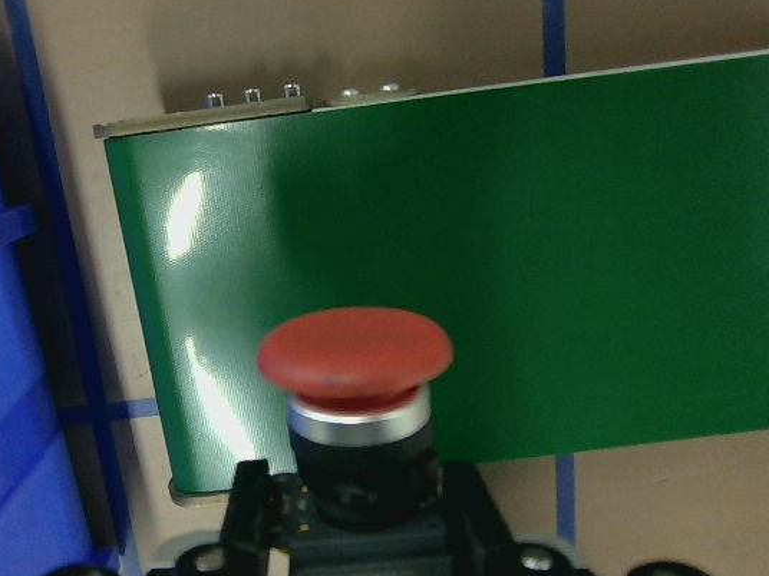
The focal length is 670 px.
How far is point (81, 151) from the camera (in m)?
0.314
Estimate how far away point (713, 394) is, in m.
0.267
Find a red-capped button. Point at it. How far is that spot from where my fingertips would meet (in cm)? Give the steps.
Where the fingertips would meet: at (365, 498), depth: about 16.0 cm
Red-capped button: at (362, 354), depth: about 14.6 cm
Ahead = object depth - fingertip depth = 14.6 - 16.0 = -1.4 cm
Right of the fingertips: about -0.2 cm
Down from the fingertips: about -3.7 cm
Distance = sqrt(ahead^2 + right^2 + down^2) = sqrt((-1.4)^2 + (-0.2)^2 + (-3.7)^2) = 4.0 cm
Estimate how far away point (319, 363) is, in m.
0.145
